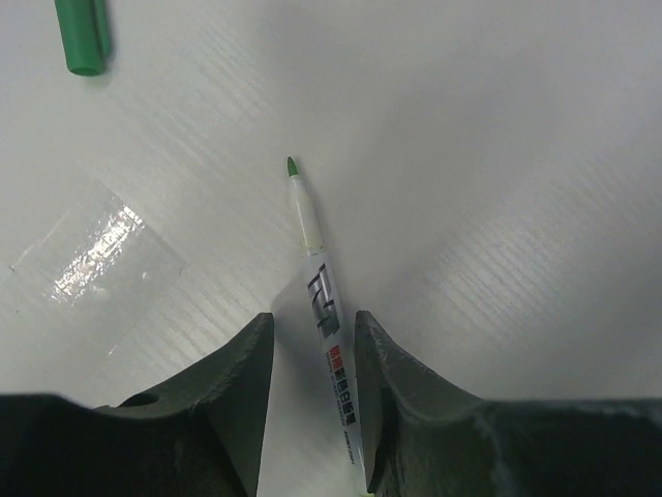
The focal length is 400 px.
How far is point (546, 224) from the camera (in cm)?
14.7
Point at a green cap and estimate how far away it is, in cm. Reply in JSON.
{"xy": [84, 23], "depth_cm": 13.8}
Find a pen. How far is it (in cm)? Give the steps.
Location: (321, 284)
Edge pixels: (317, 329), (344, 322)
Size in the image = √((344 − 317)² + (329 − 322)²) = 28 px
Real size ≈ 1.0 cm
Distance from the camera = focal length × real size / size in the image = 400 × 1.0 / 28 = 14.3 cm
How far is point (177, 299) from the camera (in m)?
0.153
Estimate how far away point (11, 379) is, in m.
0.158
